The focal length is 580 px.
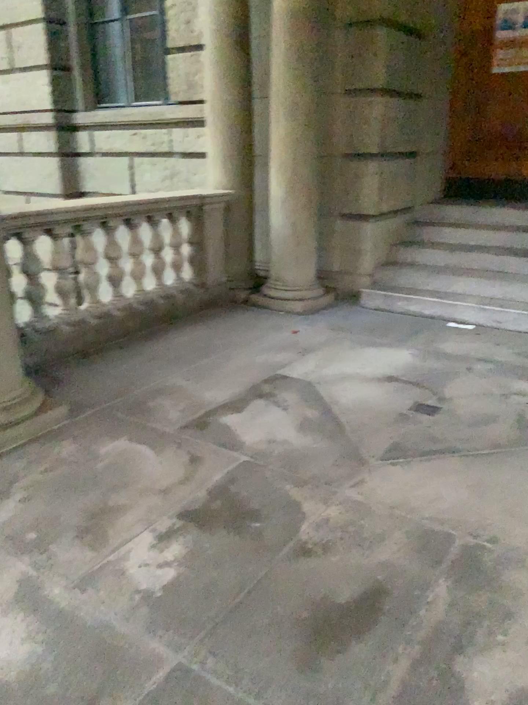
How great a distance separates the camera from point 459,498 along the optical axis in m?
2.41

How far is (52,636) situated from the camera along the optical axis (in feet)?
5.69

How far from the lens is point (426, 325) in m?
4.63

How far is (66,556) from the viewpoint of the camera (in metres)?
2.08

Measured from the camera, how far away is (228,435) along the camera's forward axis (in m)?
2.96

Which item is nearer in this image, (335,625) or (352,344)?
(335,625)

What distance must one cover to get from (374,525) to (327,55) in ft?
12.9

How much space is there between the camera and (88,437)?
2.91 meters

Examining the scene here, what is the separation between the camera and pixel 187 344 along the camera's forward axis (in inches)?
167

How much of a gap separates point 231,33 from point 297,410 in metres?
3.33

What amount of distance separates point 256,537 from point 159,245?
3.11m

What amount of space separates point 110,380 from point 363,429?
1.60 m

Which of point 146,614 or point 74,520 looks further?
point 74,520

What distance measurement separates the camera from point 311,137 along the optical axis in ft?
15.8

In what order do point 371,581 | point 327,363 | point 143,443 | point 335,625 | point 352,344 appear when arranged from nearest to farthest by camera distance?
1. point 335,625
2. point 371,581
3. point 143,443
4. point 327,363
5. point 352,344

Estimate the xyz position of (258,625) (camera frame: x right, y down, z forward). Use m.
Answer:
(-0.01, 0.85, 1.77)

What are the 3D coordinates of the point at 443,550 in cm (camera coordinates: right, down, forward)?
(64, 74, 209)

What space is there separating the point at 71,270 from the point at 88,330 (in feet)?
1.45

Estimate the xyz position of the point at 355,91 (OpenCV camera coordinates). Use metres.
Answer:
(0.79, -2.17, 4.99)

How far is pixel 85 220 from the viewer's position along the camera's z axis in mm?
4035

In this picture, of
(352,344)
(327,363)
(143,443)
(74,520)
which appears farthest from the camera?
(352,344)

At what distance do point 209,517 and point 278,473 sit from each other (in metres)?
0.44

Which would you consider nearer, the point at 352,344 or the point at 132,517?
the point at 132,517
